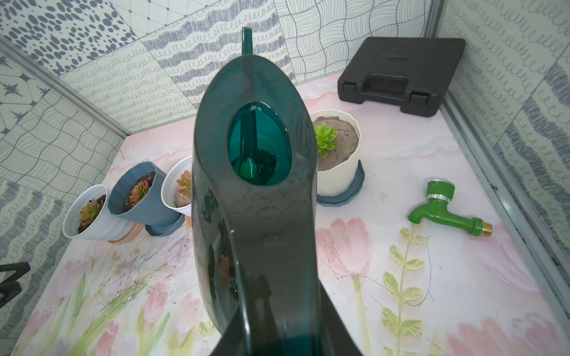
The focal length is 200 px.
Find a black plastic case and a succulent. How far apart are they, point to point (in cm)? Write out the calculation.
Black plastic case: pixel (401, 73), depth ≈ 45.8 cm
Succulent: pixel (326, 138), depth ≈ 35.1 cm
Offset in the image plane ≈ 25.2 cm
Depth offset = 45.8 - 35.1 = 10.7 cm
Total distance = √(offset in the image plane² + depth offset²) = √(25.2² + 10.7²) = 27.4 cm
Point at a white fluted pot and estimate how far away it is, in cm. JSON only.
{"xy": [339, 176], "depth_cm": 34.2}
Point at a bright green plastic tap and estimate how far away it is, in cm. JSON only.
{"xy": [444, 209], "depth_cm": 33.4}
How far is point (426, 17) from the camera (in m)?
0.540
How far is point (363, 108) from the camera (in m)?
0.528
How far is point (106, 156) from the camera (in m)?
0.834
